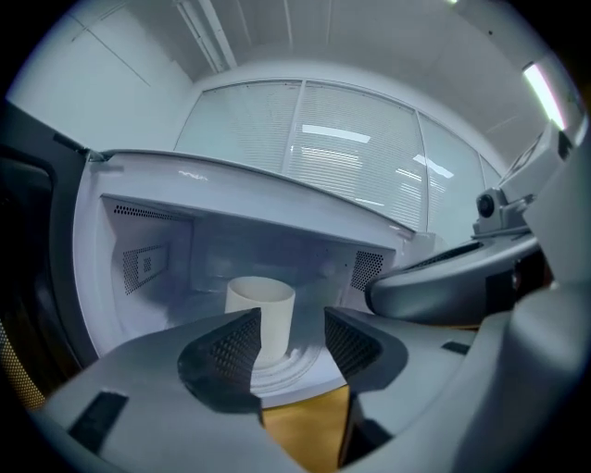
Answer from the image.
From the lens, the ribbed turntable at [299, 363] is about 0.159 metres away.
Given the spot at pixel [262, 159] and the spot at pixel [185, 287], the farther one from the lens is the spot at pixel [262, 159].
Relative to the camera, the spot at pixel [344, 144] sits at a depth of 0.900 metres.
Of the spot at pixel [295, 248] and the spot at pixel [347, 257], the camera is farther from the spot at pixel [295, 248].
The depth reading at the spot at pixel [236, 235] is 0.340 metres.
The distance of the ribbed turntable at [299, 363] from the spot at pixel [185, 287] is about 0.312 metres.
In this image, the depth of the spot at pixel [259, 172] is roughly 0.084 metres.
